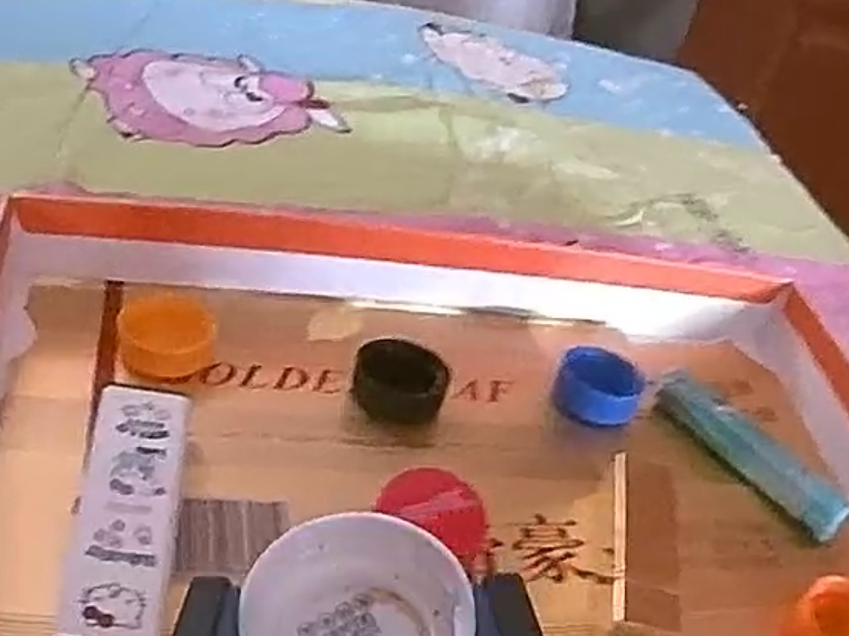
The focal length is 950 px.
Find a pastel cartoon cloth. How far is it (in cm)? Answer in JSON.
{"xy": [218, 86], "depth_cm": 45.1}
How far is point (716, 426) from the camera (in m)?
0.301
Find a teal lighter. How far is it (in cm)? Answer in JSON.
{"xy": [756, 455], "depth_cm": 29.0}
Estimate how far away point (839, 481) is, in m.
0.306
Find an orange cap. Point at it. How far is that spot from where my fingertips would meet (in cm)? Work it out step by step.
Where the fingertips would meet: at (359, 605), depth ≈ 13.1 cm
Orange cap: at (168, 335), depth ≈ 28.0 cm
Ahead = object depth − fingertip depth = 28.0 − 13.1 = 14.9 cm
Right of the fingertips ≈ -5.8 cm
Down from the fingertips ≈ -4.2 cm
Straight-line distance = √(ahead² + right² + down²) = √(14.9² + (-5.8)² + (-4.2)²) = 16.5 cm
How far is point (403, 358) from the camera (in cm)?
29.6
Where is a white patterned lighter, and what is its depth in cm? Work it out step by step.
Position in the image: (126, 524)
Edges: (72, 518), (178, 533)
Size in pixels = √((178 − 72)² + (533 − 518)²) = 107 px
Actual size ≈ 2.6 cm
Depth = focal length × actual size / size in pixels = 950 × 2.6 / 107 = 23.1 cm
